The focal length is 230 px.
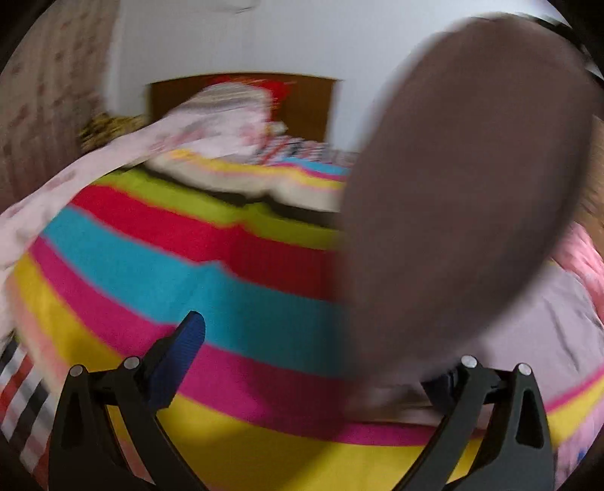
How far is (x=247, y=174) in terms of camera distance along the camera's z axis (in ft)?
1.193

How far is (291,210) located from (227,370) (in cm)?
20.5

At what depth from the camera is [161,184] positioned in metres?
0.276

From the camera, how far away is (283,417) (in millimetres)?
107

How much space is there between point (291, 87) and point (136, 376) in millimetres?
1536

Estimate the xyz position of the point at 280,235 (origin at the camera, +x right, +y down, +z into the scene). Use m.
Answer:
(-0.021, -0.014, 0.240)

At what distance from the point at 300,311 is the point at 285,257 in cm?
6.2

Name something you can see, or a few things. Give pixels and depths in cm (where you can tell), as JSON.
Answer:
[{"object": "bed", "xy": [189, 272], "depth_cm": 18.2}, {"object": "lilac fabric", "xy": [547, 332]}]

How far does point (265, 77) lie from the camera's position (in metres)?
1.162

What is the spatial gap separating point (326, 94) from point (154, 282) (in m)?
1.446

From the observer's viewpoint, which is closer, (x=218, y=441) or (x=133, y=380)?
(x=133, y=380)

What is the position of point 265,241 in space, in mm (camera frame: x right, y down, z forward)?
(-35, -8, 230)

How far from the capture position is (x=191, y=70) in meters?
1.146

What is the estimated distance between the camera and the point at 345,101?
123.1 cm

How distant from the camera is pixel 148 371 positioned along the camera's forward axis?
0.200 ft

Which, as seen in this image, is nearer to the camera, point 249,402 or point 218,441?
point 218,441

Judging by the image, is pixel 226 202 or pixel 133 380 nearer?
pixel 133 380

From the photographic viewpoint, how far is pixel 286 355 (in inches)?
5.45
